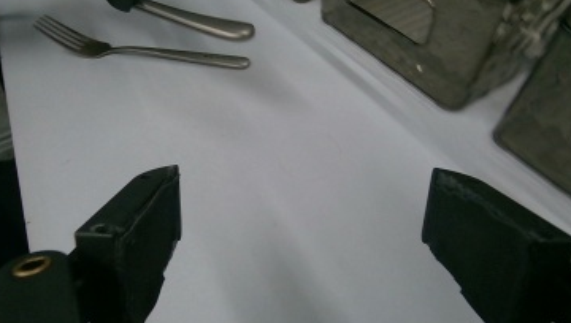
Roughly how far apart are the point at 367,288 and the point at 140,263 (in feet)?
0.411

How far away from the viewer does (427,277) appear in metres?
0.168

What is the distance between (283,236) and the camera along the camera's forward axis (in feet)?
0.606

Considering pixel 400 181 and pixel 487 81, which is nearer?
pixel 400 181

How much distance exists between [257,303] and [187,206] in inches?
2.74

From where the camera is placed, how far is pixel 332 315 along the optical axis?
160 mm

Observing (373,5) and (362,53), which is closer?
(362,53)

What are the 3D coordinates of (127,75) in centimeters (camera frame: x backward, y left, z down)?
(-27.7, 13.0, -7.1)

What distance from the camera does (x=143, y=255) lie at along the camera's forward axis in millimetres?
70

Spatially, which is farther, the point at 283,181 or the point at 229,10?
the point at 229,10

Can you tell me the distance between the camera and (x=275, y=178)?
0.207 m

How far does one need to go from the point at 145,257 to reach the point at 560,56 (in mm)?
196

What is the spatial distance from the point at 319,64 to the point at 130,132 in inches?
5.87

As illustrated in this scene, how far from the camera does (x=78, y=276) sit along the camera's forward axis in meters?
0.063

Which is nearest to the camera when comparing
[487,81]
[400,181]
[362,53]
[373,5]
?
[400,181]

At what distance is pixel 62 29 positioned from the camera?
0.309m

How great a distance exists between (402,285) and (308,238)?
50 mm

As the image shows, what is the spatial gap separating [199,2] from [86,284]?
13.13 inches

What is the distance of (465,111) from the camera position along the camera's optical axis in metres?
0.230

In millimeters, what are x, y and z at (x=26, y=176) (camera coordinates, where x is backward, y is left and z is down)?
(-220, 173, 10)

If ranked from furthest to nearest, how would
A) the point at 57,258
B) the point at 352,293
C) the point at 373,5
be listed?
the point at 373,5 → the point at 352,293 → the point at 57,258

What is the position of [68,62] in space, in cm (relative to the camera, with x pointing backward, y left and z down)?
(-29.3, 19.1, -8.8)

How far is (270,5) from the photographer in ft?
1.065
